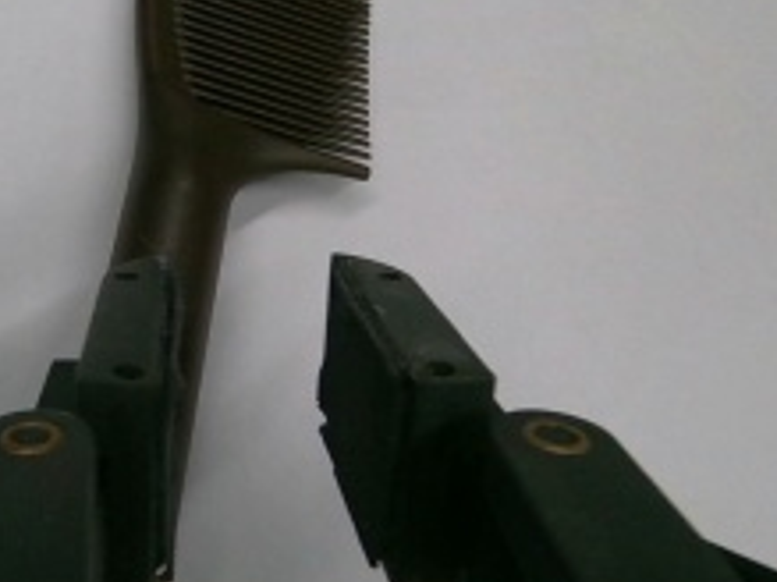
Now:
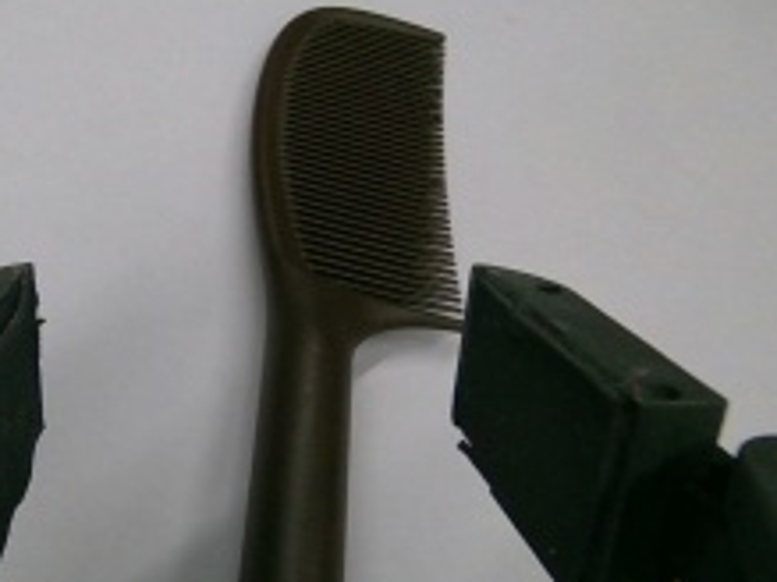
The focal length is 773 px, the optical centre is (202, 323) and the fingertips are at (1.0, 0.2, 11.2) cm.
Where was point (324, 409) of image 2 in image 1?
[188, 259]
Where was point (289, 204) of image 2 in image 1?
[176, 16]
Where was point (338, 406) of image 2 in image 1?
[205, 256]
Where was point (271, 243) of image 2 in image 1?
[149, 59]
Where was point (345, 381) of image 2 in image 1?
[219, 229]
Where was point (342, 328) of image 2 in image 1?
[222, 168]
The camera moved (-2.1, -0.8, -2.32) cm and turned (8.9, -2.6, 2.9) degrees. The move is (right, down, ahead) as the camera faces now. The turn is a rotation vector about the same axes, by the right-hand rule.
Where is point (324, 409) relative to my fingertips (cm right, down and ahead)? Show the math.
Same point in image 1: (188, 259)
Lens distortion: small
Without the rotation = (188, 259) rotated by (-8.9, 2.6, -2.9) degrees = (223, 379)
Parallax in x = 223 − 324 = -101 px
Pixels from centre = 223 − 202 = 21 px
Depth = (focal length × move right − pixels from centre × move ahead) ÷ parallax = (773 × (-2.1) − 21 × (-2.32)) ÷ (-101) = (-1623.3 − (-48.72)) ÷ (-101) = -1574.58 ÷ (-101) = 15.6 cm
Right of the camera = (x − centre x) × depth ÷ focal length = (324 − 202) × 15.6 ÷ 773 = 2.5 cm
Down from the camera = (y − centre y) × depth ÷ focal length = (409 − 323) × 15.6 ÷ 773 = 1.7 cm
From the fingertips = (right, down, depth) − fingertips = (2.5, 1.7, 15.6) − (1.0, 0.2, 11.2) = (1.5, 1.5, 4.4) cm
Would closing now pinch that exact spot? no
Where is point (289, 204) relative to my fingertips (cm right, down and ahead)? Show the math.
Same point in image 1: (176, 16)
Lens distortion: small
Without the rotation = (176, 16) rotated by (-8.9, 2.6, -2.9) degrees = (200, 149)
Parallax in x = 200 − 289 = -89 px
Pixels from centre = 200 − 202 = -2 px
Depth = (focal length × move right − pixels from centre × move ahead) ÷ parallax = (773 × (-2.1) − (-2) × (-2.32)) ÷ (-89) = (-1623.3 − 4.64) ÷ (-89) = -1627.94 ÷ (-89) = 18.3 cm
Right of the camera = (x − centre x) × depth ÷ focal length = (289 − 202) × 18.3 ÷ 773 = 2.1 cm
Down from the camera = (y − centre y) × depth ÷ focal length = (204 − 323) × 18.3 ÷ 773 = -2.8 cm
From the fingertips = (right, down, depth) − fingertips = (2.1, -2.8, 18.3) − (1.0, 0.2, 11.2) = (1.1, -3.0, 7.1) cm
Would closing now pinch that exact spot? no
